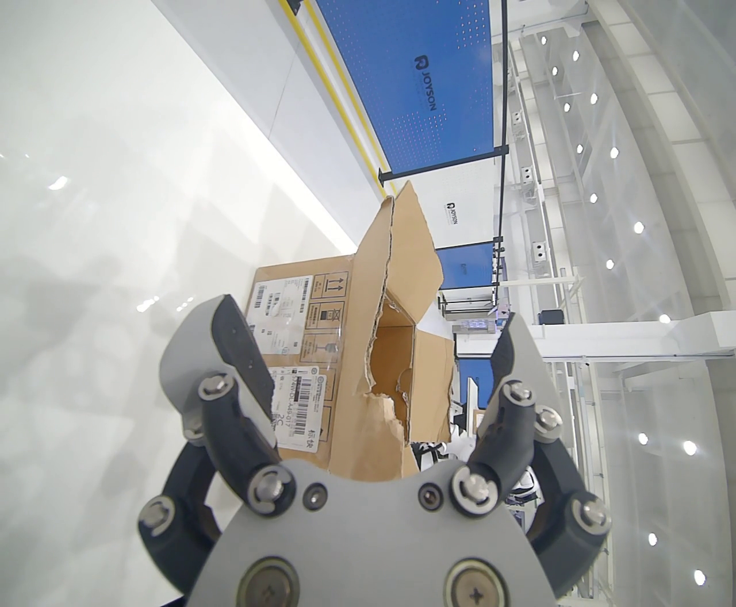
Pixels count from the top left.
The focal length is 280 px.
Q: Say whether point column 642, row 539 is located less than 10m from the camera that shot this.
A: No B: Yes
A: B
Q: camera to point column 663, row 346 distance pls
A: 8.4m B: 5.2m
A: B
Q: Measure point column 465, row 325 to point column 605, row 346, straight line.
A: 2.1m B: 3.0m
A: B
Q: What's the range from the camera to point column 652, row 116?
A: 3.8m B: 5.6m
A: B
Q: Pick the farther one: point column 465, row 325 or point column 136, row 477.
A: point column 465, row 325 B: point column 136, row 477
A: A
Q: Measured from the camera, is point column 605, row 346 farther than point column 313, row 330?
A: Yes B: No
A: A
